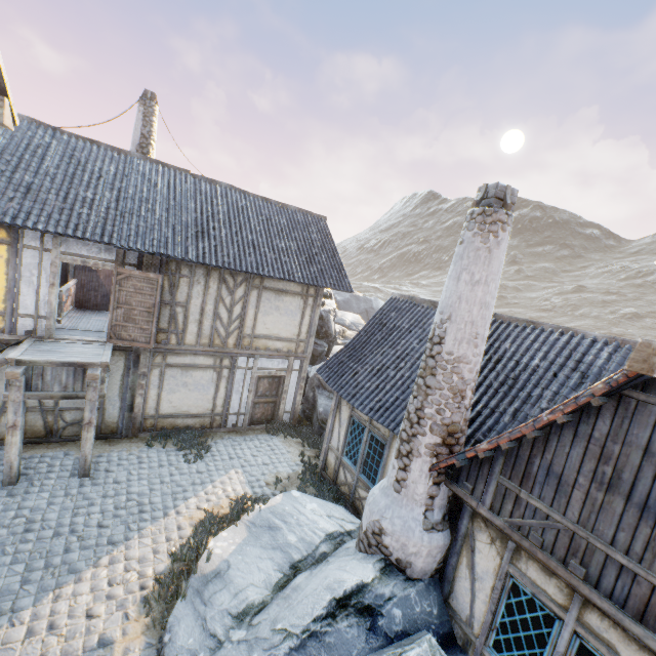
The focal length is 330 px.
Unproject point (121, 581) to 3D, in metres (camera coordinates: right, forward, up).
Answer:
(-3.76, 5.97, -4.62)

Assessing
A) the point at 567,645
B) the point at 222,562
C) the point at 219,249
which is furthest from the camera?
the point at 219,249

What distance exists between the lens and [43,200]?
8.36m

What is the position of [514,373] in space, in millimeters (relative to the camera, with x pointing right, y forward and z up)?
(3888, 6855, -953)

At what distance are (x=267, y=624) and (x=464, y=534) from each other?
3345mm

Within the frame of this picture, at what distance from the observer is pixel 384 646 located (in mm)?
4758

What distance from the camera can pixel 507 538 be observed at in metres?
4.89

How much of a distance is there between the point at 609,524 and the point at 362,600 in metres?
3.51

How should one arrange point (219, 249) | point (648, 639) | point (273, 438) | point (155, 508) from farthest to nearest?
point (273, 438), point (219, 249), point (155, 508), point (648, 639)

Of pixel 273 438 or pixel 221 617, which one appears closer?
pixel 221 617

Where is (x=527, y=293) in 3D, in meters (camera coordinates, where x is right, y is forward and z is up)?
(39.32, 64.69, 6.77)

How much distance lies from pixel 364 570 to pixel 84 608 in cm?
467

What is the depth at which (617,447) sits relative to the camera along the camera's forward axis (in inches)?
150

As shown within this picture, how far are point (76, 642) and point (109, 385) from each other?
6.30 meters

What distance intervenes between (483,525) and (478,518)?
115mm

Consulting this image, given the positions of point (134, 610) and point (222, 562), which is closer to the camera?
point (134, 610)

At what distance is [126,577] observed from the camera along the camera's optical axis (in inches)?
239

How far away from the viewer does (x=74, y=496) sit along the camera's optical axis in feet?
25.1

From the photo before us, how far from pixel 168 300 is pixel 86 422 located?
3.90m

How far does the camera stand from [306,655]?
420cm

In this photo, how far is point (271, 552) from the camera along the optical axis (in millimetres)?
6746

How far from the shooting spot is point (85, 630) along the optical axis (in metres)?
5.13

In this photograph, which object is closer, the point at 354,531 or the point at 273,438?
the point at 354,531
